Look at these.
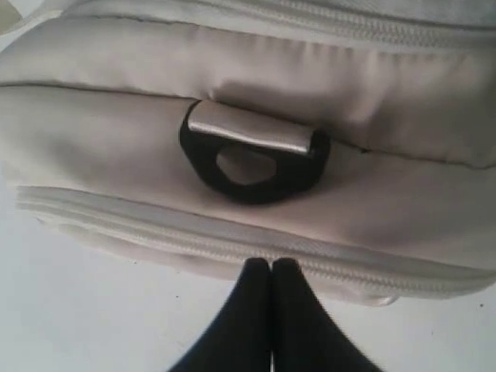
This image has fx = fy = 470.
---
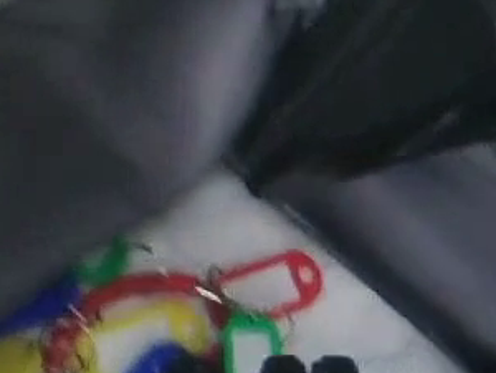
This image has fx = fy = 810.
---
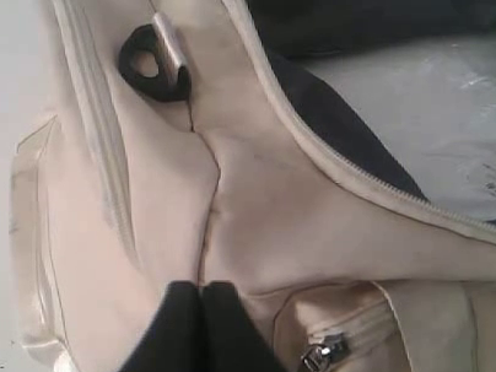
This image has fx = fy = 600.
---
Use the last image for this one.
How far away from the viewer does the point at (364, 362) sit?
233 mm
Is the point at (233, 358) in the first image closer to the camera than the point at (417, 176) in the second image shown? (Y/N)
Y
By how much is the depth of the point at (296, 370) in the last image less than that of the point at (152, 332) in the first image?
122 mm
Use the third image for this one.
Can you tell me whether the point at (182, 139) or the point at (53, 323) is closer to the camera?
the point at (182, 139)
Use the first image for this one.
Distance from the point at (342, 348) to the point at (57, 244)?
351 mm
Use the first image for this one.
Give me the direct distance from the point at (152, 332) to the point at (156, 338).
6 mm
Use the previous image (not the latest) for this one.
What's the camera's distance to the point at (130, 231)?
309 mm
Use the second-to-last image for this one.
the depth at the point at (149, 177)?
310 mm
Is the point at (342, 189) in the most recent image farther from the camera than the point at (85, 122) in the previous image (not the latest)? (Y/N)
N
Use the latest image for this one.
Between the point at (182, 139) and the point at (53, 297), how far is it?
165 mm
